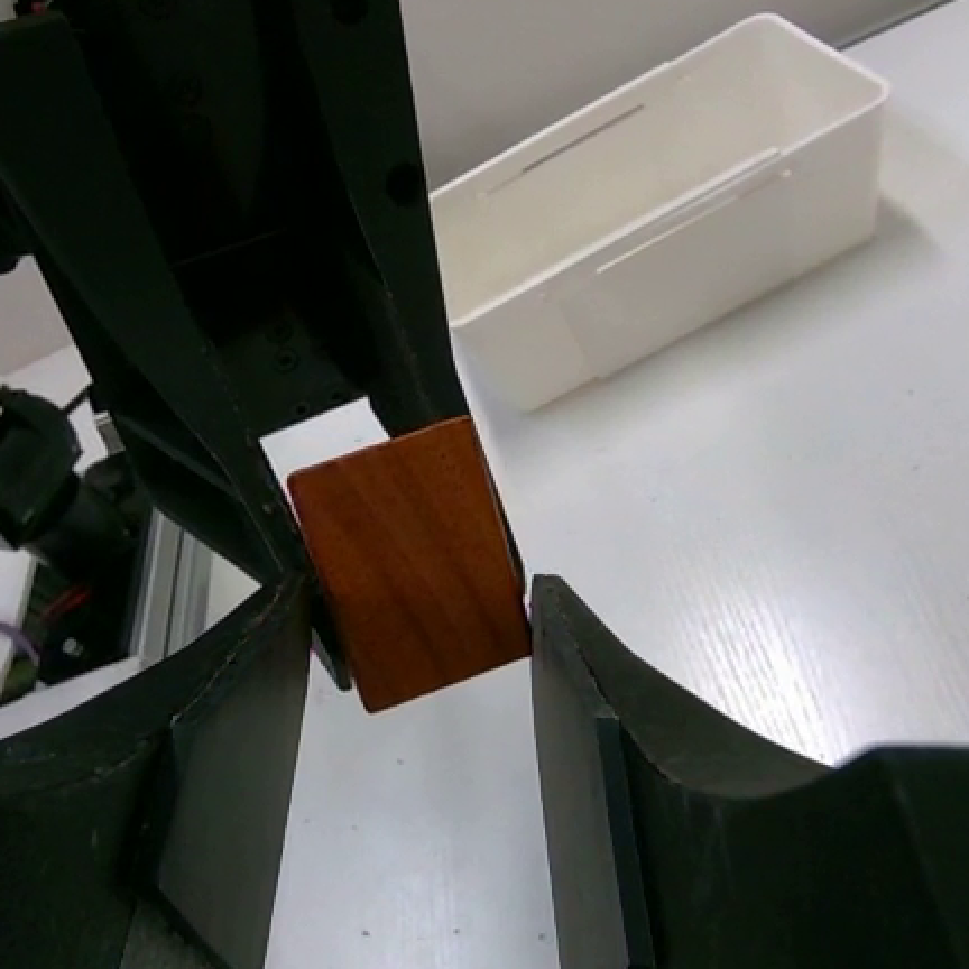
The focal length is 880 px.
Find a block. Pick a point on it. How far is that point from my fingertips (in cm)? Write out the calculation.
Where the fingertips would meet: at (420, 594), depth ≈ 14.9 cm
Block: at (402, 525), depth ≈ 15.2 cm
Ahead = object depth - fingertip depth = 15.2 - 14.9 = 0.3 cm
Right of the fingertips ≈ -0.3 cm
Down from the fingertips ≈ -1.1 cm
Total distance = √(ahead² + right² + down²) = √(0.3² + (-0.3)² + (-1.1)²) = 1.2 cm
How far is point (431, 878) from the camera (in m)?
0.401
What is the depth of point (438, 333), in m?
0.168
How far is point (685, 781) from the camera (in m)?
0.064
